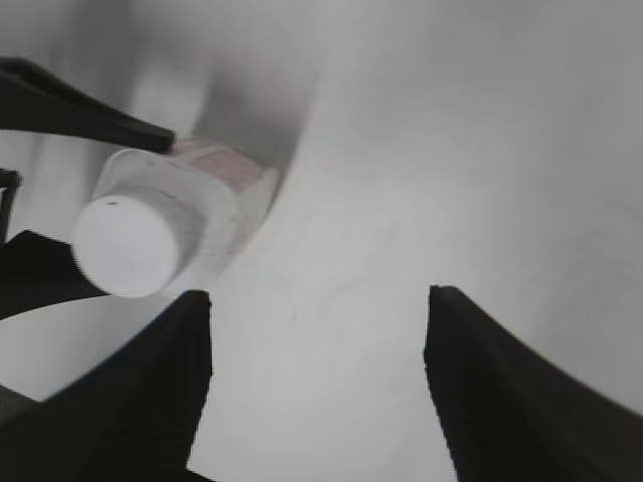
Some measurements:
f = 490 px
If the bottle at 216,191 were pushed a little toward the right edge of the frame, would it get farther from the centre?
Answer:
no
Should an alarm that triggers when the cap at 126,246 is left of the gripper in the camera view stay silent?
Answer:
no
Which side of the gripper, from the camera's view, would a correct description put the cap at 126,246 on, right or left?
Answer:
left
